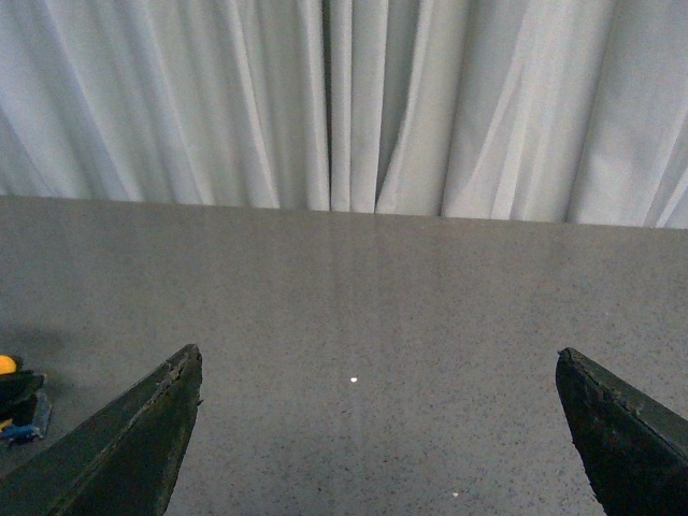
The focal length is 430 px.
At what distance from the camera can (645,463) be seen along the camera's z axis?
0.238 ft

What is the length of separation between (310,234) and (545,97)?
1.205ft

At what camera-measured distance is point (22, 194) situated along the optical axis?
2.621 ft

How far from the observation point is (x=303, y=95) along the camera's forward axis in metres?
0.602

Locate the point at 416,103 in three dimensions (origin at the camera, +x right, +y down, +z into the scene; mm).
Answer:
(98, -217, 581)

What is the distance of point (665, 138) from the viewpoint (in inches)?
20.28

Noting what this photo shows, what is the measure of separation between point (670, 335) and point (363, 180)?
0.425m

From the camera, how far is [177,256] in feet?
1.961

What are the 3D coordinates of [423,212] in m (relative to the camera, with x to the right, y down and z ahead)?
(0.127, -0.082, 0.692)

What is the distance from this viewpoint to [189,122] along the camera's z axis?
2.196 ft

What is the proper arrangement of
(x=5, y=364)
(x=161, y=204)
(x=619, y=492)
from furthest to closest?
(x=161, y=204)
(x=5, y=364)
(x=619, y=492)

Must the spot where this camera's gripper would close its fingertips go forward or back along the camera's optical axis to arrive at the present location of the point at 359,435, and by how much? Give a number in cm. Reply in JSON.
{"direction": "forward", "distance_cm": 24.1}

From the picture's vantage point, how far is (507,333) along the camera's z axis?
44.0 cm

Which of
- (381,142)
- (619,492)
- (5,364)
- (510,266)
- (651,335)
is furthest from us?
(381,142)

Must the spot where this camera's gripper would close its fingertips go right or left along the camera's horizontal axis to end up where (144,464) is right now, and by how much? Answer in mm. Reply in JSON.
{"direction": "left", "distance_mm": 43}

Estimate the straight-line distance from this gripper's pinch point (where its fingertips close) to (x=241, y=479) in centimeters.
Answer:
26.5

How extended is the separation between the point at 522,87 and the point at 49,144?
0.767 meters

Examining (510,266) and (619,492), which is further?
(510,266)

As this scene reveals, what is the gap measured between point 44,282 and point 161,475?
58.4 centimetres

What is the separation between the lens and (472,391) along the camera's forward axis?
376mm

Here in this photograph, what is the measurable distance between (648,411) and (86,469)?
93 mm

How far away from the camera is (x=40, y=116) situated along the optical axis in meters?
0.716

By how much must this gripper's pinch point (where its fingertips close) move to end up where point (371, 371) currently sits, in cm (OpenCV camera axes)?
(1.7, 7.9, 30.1)

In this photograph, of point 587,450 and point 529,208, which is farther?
point 529,208

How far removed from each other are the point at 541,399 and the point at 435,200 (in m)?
0.387

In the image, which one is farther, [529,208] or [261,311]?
[529,208]

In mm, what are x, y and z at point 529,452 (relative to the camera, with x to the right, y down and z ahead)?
(142, 145, 325)
